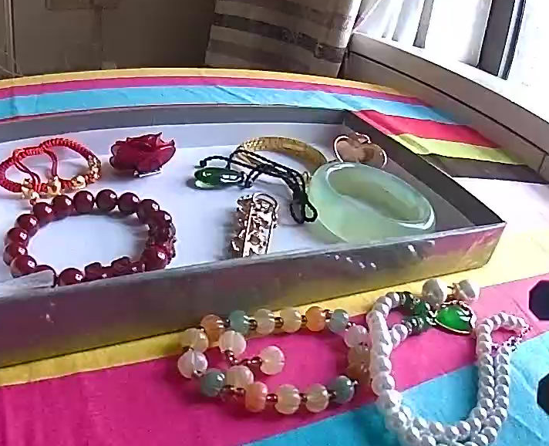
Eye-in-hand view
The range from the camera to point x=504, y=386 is 0.186 m.
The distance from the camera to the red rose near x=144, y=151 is 0.265 m.
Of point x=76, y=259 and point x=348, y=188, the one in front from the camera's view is point x=76, y=259.
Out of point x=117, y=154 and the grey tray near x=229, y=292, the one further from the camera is point x=117, y=154.
